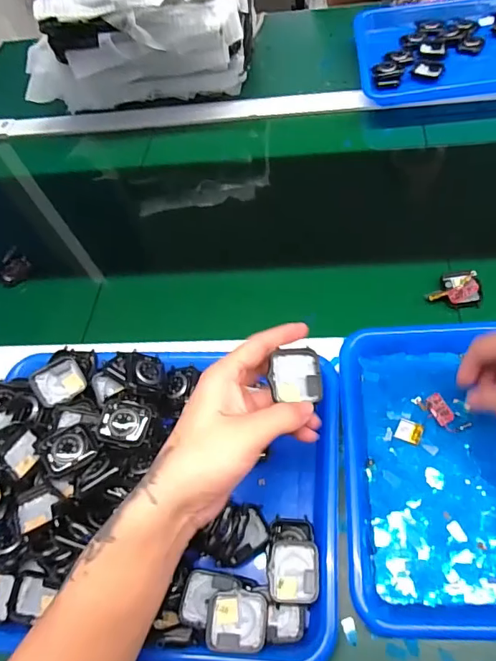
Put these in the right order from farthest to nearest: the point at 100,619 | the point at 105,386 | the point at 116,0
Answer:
the point at 116,0
the point at 105,386
the point at 100,619

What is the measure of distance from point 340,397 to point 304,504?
3.82 inches

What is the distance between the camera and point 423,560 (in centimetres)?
33.6

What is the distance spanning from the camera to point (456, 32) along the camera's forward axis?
661 mm

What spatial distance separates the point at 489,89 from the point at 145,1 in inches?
18.68

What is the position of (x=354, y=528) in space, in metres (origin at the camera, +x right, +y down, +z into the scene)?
(0.084, 0.154, 0.342)

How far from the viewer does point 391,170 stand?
1.084m

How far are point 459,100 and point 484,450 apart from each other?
51.5 centimetres

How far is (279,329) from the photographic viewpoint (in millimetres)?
332

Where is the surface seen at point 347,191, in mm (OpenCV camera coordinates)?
(245, -336, 1072)

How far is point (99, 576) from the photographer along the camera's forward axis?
0.266m

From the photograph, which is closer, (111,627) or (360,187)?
(111,627)

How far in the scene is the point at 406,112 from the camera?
643 millimetres

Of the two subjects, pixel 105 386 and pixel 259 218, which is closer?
pixel 105 386

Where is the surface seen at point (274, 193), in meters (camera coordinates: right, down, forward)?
(0.062, -0.304, 1.009)

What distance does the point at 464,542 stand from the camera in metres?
0.336

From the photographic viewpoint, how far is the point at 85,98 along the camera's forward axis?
0.706 meters

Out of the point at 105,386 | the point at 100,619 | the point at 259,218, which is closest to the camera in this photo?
the point at 100,619

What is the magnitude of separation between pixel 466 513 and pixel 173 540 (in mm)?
233

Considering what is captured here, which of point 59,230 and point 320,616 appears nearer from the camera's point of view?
point 320,616

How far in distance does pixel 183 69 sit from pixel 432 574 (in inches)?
26.81

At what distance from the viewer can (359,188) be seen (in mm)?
1080

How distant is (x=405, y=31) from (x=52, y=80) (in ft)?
1.773
